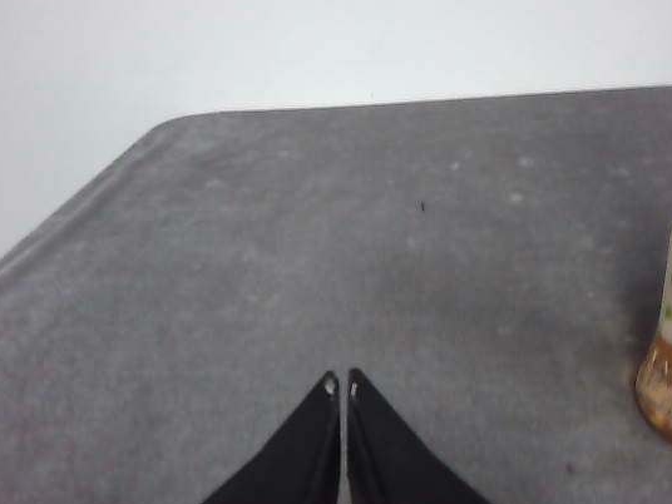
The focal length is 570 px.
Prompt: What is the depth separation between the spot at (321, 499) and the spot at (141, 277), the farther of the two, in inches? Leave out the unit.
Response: 13.2

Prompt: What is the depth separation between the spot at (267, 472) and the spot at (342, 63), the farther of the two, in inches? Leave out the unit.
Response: 23.6

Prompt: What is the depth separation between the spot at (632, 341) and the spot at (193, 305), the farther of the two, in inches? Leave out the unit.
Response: 2.9

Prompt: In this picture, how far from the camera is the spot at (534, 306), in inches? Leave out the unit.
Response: 13.8

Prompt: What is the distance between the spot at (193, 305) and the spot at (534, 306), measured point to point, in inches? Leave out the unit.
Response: 8.8

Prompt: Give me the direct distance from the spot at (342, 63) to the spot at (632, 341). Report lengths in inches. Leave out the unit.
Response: 19.1

